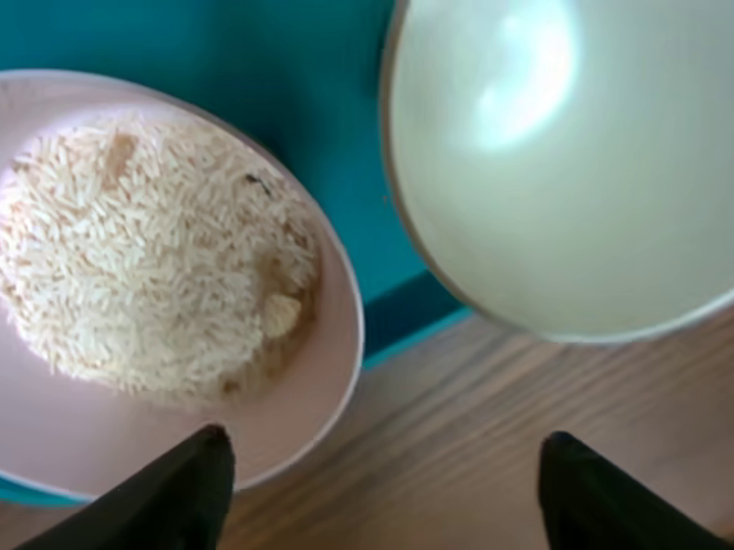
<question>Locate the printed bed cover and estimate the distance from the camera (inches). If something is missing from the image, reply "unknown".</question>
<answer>unknown</answer>
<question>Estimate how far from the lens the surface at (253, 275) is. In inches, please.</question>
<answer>6 inches</answer>
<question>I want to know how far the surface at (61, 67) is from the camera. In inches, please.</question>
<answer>5 inches</answer>
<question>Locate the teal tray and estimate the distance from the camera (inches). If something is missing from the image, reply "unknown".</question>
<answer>(294, 77), 6 inches</answer>
